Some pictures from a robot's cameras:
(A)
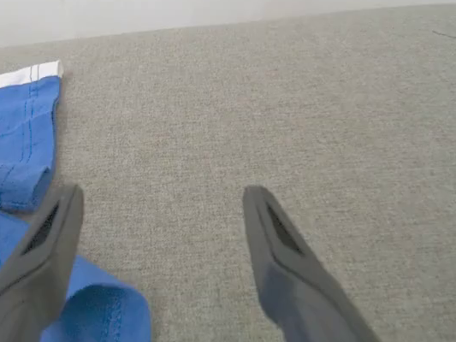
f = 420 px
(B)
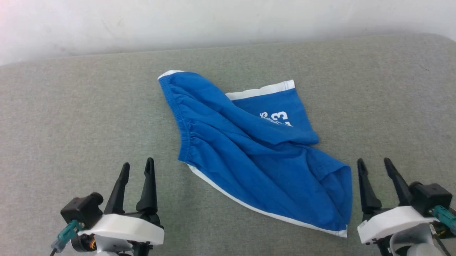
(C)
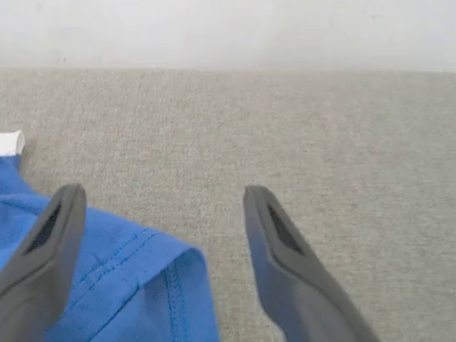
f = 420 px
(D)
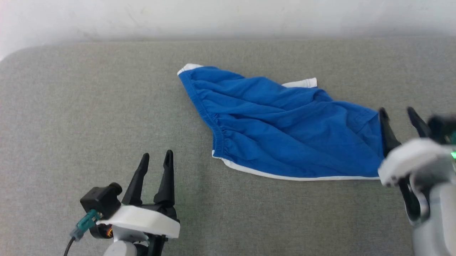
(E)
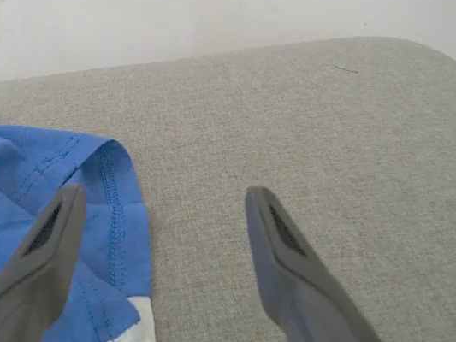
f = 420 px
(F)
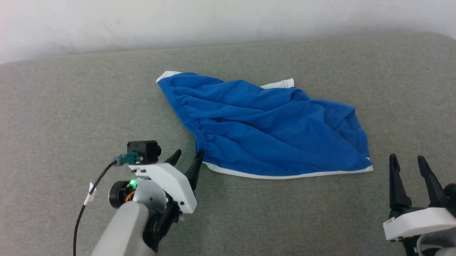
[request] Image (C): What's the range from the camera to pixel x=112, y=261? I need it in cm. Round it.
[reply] In camera coordinates, pixel x=112, y=261 has a depth of 17 centimetres.
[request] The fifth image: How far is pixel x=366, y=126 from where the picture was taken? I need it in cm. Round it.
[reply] The camera is separated from pixel x=366, y=126 by 30 centimetres.
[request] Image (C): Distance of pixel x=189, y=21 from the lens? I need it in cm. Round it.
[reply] The distance between the lens and pixel x=189, y=21 is 42 centimetres.
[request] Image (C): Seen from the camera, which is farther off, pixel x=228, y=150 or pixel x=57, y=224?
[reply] Given pixel x=228, y=150 and pixel x=57, y=224, the farther one from the lens is pixel x=228, y=150.
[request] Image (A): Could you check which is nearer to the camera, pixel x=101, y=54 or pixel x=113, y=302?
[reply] Looking at pixel x=101, y=54 and pixel x=113, y=302, the camera sits closer to pixel x=113, y=302.
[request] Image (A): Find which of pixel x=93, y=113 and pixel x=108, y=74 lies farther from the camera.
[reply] Of pixel x=93, y=113 and pixel x=108, y=74, the one with the larger depth is pixel x=108, y=74.
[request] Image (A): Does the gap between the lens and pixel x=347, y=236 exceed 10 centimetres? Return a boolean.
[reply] True
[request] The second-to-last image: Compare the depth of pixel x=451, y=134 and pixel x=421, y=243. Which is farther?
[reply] Between pixel x=451, y=134 and pixel x=421, y=243, the more distant from the lens is pixel x=451, y=134.
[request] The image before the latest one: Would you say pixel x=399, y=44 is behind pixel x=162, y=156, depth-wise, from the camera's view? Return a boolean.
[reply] True
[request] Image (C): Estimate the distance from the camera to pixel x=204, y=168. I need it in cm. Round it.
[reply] The range from the camera to pixel x=204, y=168 is 25 centimetres.
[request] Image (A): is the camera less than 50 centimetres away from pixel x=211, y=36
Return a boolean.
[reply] True
